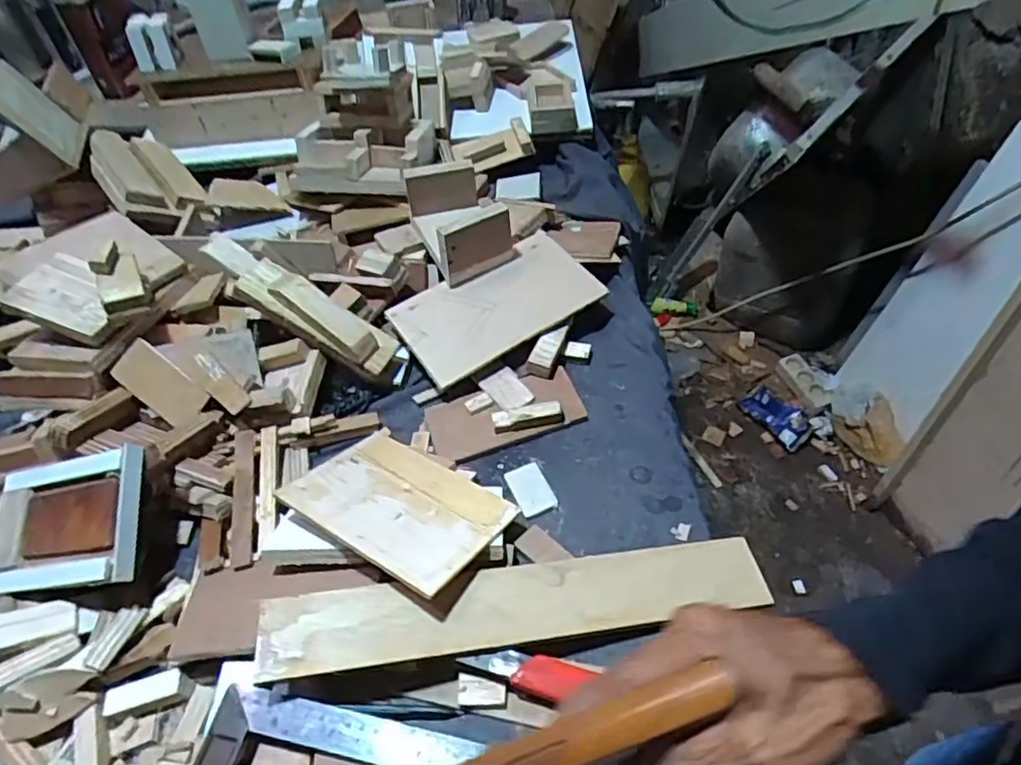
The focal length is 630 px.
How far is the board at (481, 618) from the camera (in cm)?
47.7
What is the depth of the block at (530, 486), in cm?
57.6
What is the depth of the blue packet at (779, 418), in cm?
147.3
